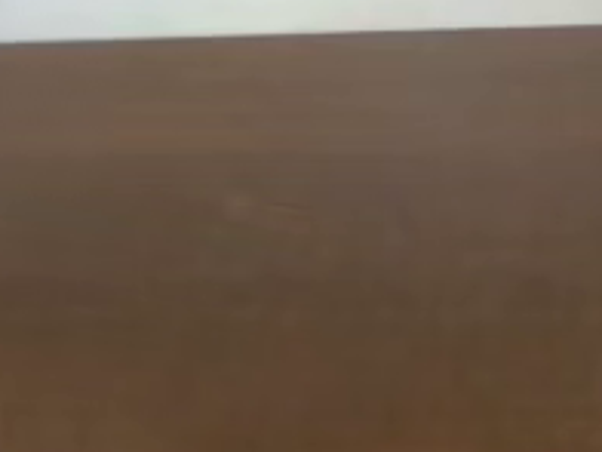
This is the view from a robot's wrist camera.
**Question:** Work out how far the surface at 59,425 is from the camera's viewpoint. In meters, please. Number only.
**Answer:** 0.374

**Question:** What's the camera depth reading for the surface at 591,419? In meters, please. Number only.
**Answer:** 0.329

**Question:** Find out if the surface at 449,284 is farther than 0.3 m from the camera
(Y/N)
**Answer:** Y

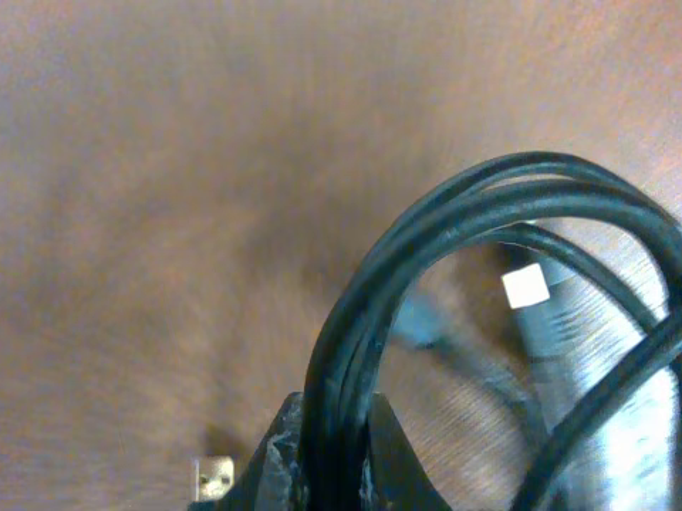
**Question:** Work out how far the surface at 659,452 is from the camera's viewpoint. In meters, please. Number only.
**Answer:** 0.152

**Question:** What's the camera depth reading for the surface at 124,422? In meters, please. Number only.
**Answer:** 0.145

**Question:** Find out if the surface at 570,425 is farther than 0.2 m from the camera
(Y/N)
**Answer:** N

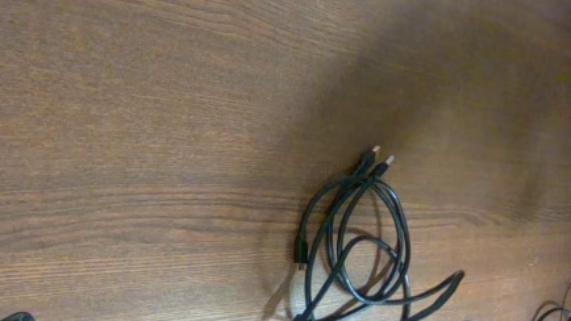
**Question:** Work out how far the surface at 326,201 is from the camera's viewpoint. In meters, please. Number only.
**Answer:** 0.417

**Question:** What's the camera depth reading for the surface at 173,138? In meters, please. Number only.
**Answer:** 0.325

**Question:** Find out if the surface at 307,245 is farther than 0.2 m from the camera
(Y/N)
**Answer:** Y

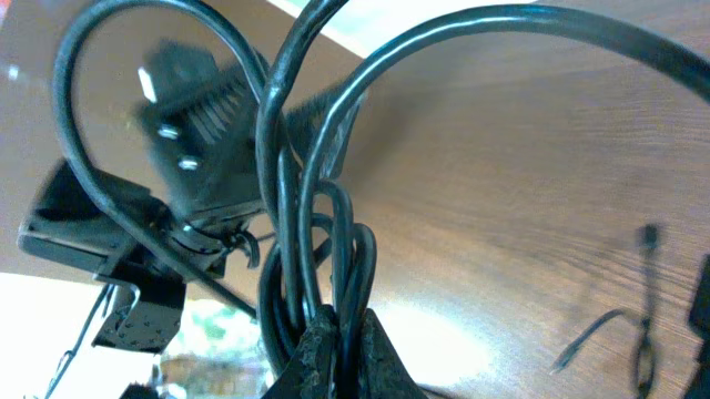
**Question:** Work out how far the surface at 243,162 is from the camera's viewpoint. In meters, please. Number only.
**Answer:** 0.191

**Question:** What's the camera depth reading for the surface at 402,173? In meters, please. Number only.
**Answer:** 0.791

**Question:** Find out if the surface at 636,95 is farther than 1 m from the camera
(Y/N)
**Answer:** N

